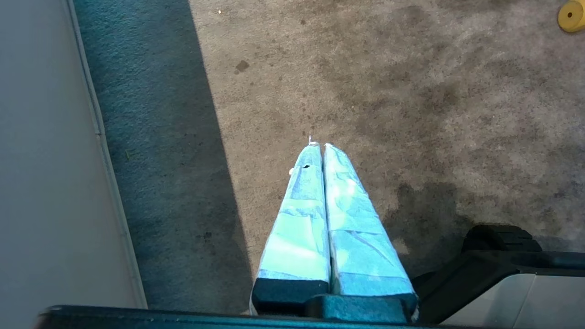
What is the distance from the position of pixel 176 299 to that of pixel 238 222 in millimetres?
194

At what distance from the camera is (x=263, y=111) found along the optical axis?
55.7 centimetres

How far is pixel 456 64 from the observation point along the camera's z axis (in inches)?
21.34

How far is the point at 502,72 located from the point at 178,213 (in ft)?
2.17

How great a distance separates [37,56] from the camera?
31.9cm

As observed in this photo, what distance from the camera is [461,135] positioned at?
0.55 metres

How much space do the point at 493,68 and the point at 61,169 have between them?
2.240 ft

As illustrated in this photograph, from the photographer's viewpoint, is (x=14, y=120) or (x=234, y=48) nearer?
(x=14, y=120)

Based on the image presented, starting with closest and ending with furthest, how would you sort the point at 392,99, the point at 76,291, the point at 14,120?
the point at 14,120, the point at 76,291, the point at 392,99

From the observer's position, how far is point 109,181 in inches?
15.99

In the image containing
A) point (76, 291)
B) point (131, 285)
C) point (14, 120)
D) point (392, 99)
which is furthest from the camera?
point (392, 99)

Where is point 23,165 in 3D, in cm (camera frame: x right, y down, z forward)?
(-24.9, -0.3, 27.2)

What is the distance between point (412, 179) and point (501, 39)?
11.86 inches

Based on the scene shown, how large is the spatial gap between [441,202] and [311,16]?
424mm

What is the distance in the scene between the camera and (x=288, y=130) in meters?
0.56

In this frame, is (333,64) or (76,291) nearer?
(76,291)

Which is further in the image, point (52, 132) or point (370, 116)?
point (370, 116)

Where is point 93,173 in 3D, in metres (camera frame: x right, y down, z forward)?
(-0.253, 0.007, 0.373)

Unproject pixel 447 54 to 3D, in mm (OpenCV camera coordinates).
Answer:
(284, -211, 542)

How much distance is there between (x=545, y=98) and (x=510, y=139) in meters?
0.10

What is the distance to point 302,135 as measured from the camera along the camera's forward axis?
0.56 metres

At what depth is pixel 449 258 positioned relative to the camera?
0.56 metres

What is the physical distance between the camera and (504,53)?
0.54 meters
